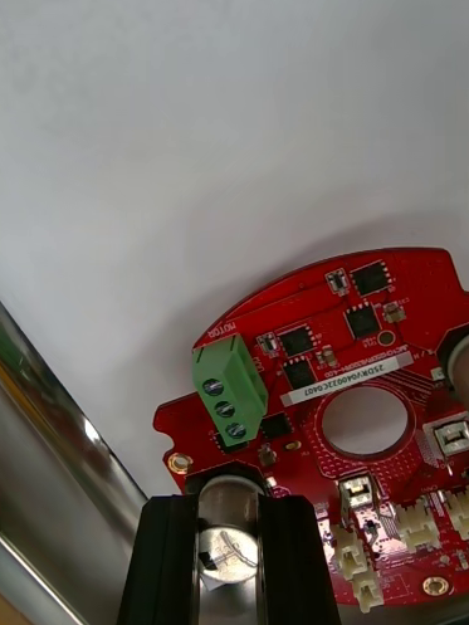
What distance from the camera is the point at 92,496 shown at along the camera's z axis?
0.132 metres

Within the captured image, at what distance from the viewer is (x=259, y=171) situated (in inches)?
4.11

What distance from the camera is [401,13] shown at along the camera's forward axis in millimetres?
93

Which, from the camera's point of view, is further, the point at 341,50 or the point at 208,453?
the point at 208,453

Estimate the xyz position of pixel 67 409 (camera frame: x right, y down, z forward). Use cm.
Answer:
(-4.2, 2.4, 12.6)

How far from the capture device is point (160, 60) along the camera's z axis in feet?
0.303

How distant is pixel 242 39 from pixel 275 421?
83mm

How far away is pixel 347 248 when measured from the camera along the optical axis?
11.5cm

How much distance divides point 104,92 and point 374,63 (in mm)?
54

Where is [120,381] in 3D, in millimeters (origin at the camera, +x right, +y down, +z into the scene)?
(-29, 17, 125)

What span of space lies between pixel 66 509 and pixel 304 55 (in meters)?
0.117

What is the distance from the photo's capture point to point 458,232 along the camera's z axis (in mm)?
116

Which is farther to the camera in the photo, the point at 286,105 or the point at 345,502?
the point at 345,502

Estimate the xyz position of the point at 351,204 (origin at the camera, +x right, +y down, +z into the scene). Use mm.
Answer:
(26, -24, 110)

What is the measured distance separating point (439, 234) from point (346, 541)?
0.077 meters

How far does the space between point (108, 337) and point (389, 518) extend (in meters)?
0.081

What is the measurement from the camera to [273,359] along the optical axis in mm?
113

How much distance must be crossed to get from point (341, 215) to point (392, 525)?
0.076 meters

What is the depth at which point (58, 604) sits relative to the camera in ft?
0.391

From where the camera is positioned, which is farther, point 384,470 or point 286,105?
point 384,470

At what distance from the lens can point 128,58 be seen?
0.092 m
